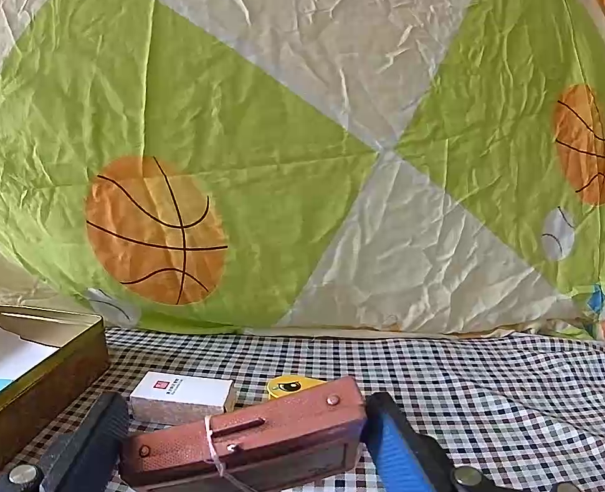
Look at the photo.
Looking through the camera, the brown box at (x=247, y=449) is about 9.1 cm away.
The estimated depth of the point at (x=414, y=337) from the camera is 43.2 cm.
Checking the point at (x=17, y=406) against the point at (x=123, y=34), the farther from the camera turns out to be the point at (x=123, y=34).
